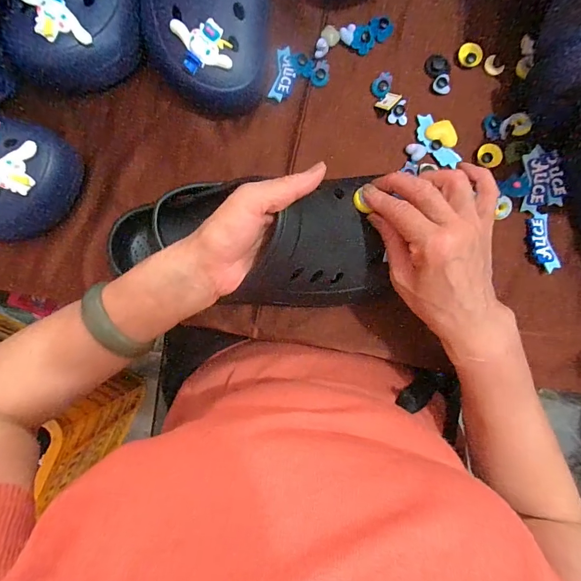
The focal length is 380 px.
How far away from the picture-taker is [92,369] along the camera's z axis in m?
0.285

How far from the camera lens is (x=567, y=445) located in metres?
1.023

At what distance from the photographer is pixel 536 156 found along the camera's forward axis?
382 mm

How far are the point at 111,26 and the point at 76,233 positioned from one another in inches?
7.56

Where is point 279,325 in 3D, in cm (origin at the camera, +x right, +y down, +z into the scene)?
(-1.1, 3.4, 37.0)

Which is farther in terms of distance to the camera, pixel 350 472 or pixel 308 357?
pixel 308 357

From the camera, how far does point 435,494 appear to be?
211 mm

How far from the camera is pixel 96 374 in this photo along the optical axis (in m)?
0.289

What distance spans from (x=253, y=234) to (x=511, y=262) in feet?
0.931

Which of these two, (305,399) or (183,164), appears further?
(183,164)

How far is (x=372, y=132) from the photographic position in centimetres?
38.9

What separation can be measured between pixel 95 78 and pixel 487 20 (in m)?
0.403

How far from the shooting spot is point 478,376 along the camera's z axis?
283 mm

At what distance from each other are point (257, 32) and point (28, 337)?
12.55 inches

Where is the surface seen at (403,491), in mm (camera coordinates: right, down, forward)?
(62, 111, 208)

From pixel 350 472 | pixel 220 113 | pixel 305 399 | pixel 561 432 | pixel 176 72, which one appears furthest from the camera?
pixel 561 432

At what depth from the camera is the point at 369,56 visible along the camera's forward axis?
15.54 inches

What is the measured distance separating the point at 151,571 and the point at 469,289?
0.809ft

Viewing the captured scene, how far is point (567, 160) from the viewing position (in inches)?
14.77

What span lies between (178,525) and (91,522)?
0.057 meters

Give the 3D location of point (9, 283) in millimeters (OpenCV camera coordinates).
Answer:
(-273, -6, 366)

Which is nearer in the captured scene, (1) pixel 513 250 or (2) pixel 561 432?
(1) pixel 513 250

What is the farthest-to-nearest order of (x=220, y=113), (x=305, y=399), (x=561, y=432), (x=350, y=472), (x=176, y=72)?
(x=561, y=432) → (x=220, y=113) → (x=176, y=72) → (x=305, y=399) → (x=350, y=472)
